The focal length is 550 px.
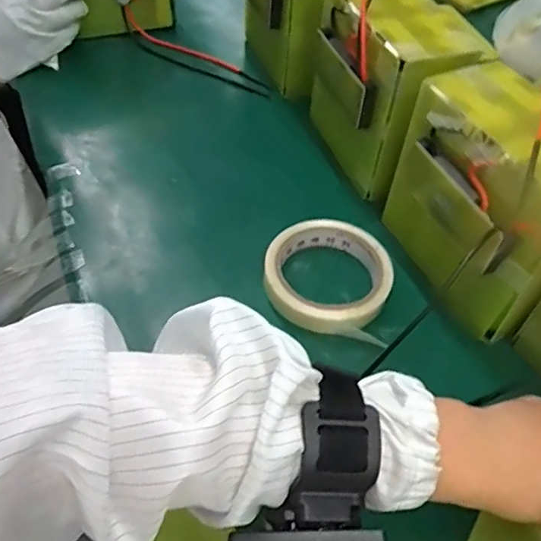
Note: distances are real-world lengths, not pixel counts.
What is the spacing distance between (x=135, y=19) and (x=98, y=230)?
0.330 m

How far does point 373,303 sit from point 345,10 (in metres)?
0.248

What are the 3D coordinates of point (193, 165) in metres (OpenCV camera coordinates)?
(-0.075, -0.103, 0.531)

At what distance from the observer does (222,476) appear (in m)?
0.229

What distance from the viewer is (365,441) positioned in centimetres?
24.4

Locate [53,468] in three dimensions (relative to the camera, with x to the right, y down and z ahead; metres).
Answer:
(-0.078, 0.071, 0.200)

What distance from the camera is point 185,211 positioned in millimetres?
485

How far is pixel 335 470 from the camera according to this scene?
240 mm

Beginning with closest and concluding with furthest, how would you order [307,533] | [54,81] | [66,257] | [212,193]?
1. [307,533]
2. [66,257]
3. [212,193]
4. [54,81]

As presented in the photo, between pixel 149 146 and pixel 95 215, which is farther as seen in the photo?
pixel 149 146

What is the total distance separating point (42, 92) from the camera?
1.995ft

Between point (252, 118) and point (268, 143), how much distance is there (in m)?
0.054

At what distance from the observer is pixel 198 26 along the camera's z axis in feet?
2.333

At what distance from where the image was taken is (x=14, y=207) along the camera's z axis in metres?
0.725

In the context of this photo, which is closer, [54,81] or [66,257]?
[66,257]

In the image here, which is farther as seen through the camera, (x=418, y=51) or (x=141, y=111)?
(x=141, y=111)

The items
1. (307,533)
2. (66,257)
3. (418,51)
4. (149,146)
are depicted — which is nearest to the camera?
(307,533)

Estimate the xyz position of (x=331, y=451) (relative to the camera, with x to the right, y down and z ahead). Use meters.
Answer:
(0.026, 0.078, 0.241)

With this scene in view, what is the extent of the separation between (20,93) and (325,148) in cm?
34.2

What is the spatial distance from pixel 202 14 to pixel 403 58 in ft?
1.341

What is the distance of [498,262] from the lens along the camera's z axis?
36.3 cm

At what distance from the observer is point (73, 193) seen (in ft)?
1.608

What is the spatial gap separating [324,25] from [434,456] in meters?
0.392
